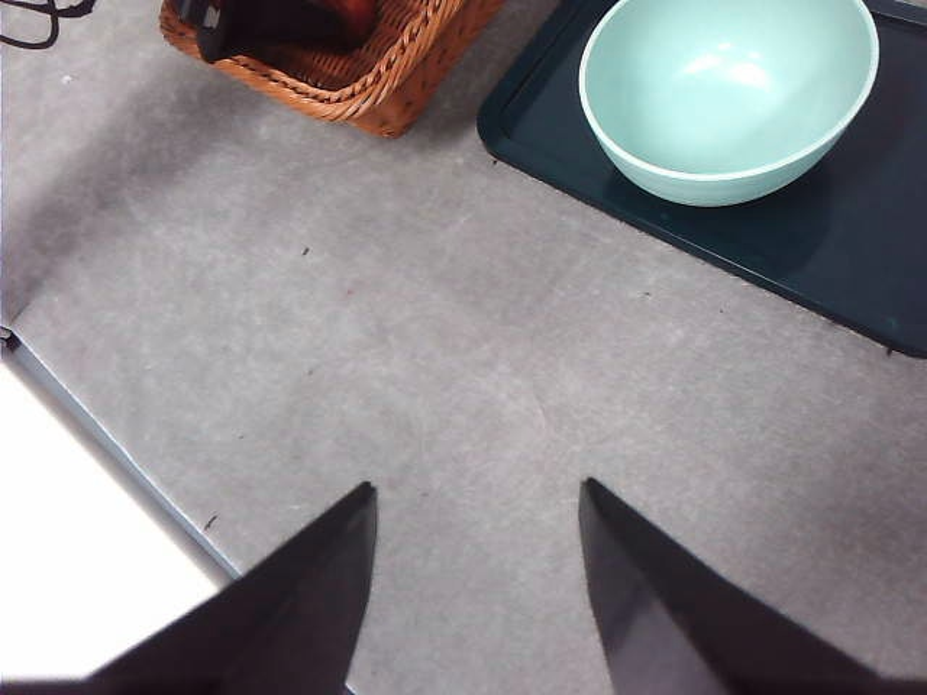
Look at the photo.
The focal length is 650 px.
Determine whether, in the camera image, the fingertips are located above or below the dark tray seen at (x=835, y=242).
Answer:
Below
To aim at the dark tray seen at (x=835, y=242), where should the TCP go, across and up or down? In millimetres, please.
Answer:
Right 162 millimeters; up 8 millimeters
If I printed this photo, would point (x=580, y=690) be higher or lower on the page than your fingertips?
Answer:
Lower
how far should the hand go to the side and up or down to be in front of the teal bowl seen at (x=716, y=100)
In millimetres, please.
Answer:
Right 123 millimeters; up 68 millimeters
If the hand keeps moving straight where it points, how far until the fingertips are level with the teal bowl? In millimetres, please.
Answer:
Approx. 255 millimeters
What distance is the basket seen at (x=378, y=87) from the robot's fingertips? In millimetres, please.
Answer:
Approx. 266 millimeters
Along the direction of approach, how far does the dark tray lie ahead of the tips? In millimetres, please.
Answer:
Approx. 188 millimeters
